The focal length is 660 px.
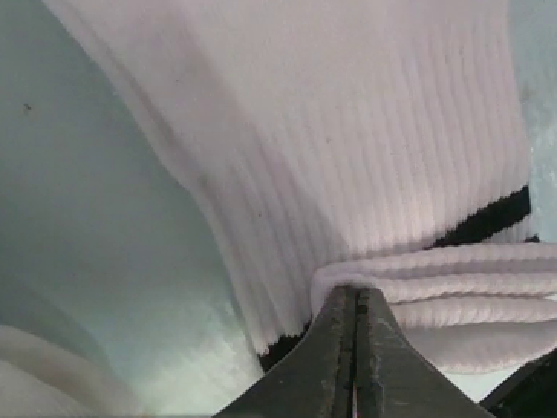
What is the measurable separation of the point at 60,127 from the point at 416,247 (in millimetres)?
80

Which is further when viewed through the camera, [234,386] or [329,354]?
[234,386]

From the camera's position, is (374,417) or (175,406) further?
(175,406)

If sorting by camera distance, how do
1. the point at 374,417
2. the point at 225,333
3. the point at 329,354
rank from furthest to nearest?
the point at 225,333 > the point at 329,354 > the point at 374,417

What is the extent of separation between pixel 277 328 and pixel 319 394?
6.6cm

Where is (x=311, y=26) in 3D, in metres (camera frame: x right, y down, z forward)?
(0.006, -0.034, 0.124)

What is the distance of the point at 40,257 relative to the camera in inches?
4.95

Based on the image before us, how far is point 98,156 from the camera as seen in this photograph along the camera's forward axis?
0.123 metres

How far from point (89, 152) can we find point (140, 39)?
2.3cm

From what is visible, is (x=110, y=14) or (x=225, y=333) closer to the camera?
(x=110, y=14)

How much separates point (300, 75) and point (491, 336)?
7.9 centimetres

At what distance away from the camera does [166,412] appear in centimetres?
15.1

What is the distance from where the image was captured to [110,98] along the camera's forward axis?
120 mm

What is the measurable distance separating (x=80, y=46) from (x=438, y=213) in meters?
0.083

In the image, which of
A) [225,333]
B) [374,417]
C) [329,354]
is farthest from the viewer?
[225,333]

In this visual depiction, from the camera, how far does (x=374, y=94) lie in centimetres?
13.3

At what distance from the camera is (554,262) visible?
15.1 cm

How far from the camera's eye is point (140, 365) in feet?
0.470

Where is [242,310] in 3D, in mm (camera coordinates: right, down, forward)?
(-7, 22, 147)

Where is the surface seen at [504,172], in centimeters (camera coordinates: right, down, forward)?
(5.6, -0.9, 15.6)

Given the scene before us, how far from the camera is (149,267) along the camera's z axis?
0.444 feet

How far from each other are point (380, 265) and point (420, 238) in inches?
0.48

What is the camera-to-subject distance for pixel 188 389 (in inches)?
5.96
